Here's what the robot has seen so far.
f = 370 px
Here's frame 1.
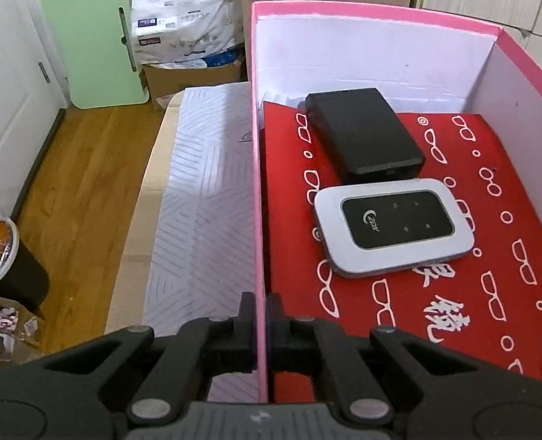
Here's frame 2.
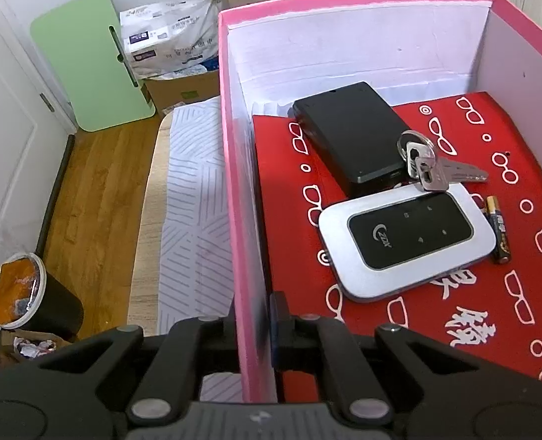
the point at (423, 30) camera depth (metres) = 0.236
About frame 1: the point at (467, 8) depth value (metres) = 0.782
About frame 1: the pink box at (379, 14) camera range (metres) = 0.242
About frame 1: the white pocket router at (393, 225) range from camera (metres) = 0.217
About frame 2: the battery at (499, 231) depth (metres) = 0.193
